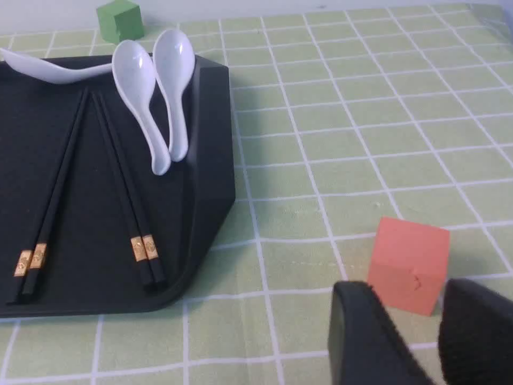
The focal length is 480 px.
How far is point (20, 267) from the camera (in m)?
0.304
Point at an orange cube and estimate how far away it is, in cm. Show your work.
Location: (408, 262)
Endpoints: (399, 309), (418, 223)
Apparent size = √((418 − 399)² + (309 − 223)²) = 88 px
Real size ≈ 4.8 cm
Depth = focal length × real size / apparent size = 480 × 4.8 / 88 = 26.2 cm
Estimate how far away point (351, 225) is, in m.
0.317
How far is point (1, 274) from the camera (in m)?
0.307
